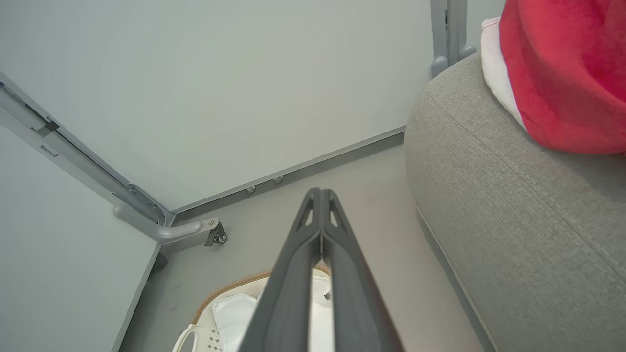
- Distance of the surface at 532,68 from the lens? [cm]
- 19.2 centimetres
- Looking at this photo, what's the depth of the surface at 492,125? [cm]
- 23.8 centimetres
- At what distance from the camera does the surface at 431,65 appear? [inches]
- 23.0 inches
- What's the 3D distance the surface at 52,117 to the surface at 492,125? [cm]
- 93.3 centimetres
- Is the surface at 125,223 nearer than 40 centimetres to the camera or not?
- No
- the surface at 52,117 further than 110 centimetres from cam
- No
